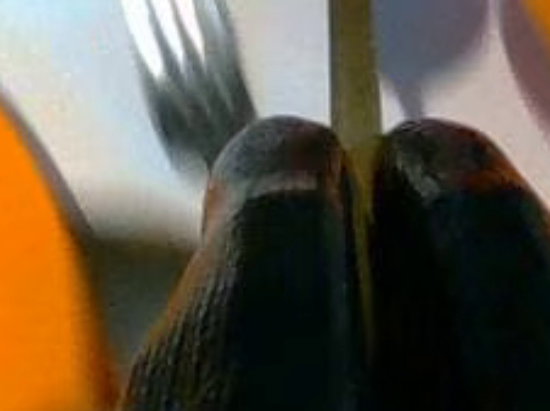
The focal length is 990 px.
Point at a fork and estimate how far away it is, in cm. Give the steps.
Pixel: (174, 8)
Edges: (138, 62), (234, 36)
Size in the image = √((234 − 138)² + (62 − 36)²) = 99 px
Physical size ≈ 2.8 cm
Depth = focal length × physical size / size in the image = 990 × 2.8 / 99 = 28.0 cm
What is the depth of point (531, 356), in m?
0.062
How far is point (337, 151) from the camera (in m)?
0.090
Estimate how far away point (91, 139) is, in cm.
25.0
